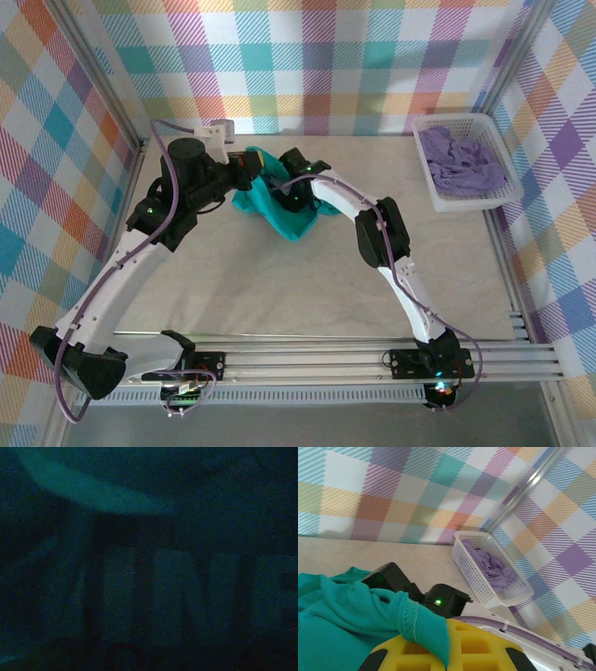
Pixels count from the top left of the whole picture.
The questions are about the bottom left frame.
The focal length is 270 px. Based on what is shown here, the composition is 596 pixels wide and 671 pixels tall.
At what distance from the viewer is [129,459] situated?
0.294 ft

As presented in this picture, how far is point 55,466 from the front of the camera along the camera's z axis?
3.54 inches

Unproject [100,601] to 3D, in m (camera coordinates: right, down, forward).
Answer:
(-0.016, 0.014, 0.092)

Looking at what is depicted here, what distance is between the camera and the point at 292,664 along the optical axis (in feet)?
0.244

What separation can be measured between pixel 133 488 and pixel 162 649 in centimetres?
5.6

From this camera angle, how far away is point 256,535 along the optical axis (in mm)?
93

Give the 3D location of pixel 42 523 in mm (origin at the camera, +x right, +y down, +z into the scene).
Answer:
(-36, -12, 92)

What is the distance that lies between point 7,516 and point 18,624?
3.6 cm

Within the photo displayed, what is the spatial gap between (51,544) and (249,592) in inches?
2.73

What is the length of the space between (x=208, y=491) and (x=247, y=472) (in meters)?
0.014

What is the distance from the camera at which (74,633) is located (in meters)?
0.092

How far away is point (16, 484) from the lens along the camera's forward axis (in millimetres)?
91

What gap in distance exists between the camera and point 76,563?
9.1 centimetres

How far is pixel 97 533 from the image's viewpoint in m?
0.091
